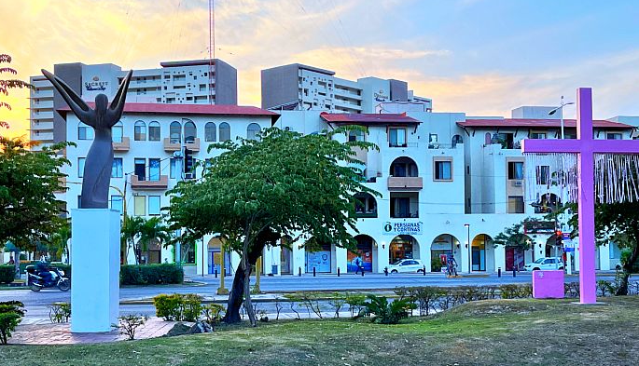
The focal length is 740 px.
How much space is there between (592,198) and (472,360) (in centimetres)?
932

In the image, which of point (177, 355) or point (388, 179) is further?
point (388, 179)

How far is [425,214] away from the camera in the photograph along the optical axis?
2573 inches

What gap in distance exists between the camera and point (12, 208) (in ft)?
61.4

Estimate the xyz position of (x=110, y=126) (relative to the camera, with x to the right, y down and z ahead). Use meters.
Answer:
(-4.80, -1.31, 17.22)

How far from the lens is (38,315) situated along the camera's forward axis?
86.0ft

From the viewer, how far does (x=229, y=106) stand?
6706 cm

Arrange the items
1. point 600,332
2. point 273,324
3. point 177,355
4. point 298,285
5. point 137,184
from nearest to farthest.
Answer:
point 177,355
point 600,332
point 273,324
point 298,285
point 137,184

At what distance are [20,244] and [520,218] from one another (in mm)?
53013

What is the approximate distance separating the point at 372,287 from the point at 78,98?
26.6m

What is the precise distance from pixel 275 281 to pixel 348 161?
29.8 meters

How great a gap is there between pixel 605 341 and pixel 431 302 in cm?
1160

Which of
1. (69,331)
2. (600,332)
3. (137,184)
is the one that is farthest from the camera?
(137,184)

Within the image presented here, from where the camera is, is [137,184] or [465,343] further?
[137,184]

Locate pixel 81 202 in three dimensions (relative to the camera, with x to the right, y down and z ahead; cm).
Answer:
(-529, 44, 1669)

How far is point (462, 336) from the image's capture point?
43.3 ft

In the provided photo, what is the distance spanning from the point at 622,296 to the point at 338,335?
12.6 m

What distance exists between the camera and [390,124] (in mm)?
65995

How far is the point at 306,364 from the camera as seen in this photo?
10.9 m

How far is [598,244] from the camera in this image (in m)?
25.9

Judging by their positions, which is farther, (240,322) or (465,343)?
(240,322)

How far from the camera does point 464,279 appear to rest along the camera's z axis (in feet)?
169

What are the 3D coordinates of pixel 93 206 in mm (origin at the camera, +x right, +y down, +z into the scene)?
(-4968, 514, 16493)
